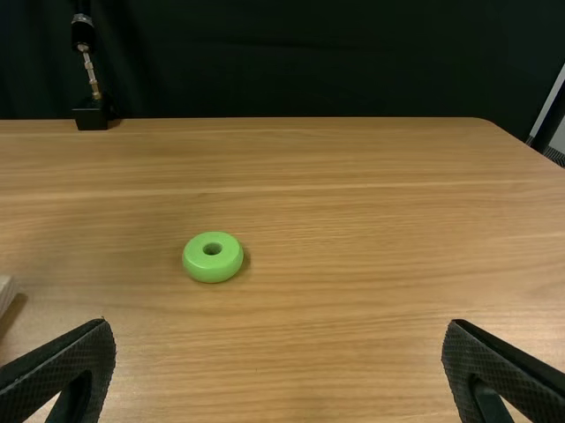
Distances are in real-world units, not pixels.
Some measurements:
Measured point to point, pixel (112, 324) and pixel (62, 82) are 22.8 inches apart.
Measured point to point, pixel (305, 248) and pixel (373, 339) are 4.3 inches apart.
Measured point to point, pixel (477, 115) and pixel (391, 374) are 27.7 inches apart.
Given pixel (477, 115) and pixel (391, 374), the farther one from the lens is pixel (477, 115).
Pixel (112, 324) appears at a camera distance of 10.2 inches.
